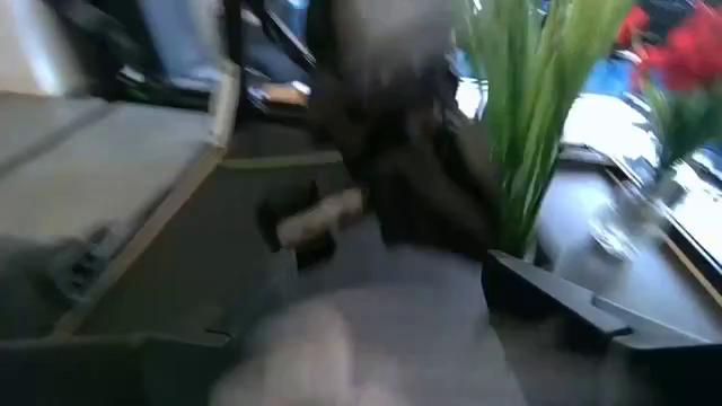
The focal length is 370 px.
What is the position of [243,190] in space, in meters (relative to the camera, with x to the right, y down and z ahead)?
(-0.182, -0.020, 0.528)

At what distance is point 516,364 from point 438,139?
0.386ft

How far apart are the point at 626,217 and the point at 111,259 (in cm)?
63.1

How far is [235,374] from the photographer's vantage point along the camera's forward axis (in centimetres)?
6.3

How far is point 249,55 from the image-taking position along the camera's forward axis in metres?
0.641

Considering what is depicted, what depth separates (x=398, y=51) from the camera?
0.172 m

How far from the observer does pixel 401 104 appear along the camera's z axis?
18.8 centimetres

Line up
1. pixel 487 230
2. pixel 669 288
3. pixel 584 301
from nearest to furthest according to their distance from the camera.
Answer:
1. pixel 584 301
2. pixel 487 230
3. pixel 669 288

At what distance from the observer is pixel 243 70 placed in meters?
0.645

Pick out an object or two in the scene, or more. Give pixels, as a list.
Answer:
- green stems (530, 134)

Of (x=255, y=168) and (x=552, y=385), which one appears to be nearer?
(x=552, y=385)

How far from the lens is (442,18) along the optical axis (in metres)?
0.161

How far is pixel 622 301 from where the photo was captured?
442mm

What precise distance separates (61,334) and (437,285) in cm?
36.5

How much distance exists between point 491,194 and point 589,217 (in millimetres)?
512

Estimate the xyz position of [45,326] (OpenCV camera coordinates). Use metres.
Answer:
(-0.286, 0.108, 0.322)

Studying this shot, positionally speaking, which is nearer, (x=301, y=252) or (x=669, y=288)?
(x=301, y=252)

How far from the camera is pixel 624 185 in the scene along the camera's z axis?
2.234 ft
